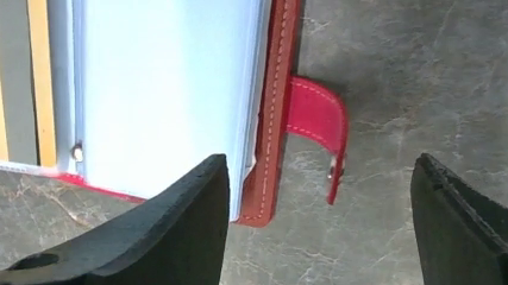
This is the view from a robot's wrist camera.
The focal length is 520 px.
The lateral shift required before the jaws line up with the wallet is 8.2 centimeters left.
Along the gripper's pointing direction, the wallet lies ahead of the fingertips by 5.0 centimeters.
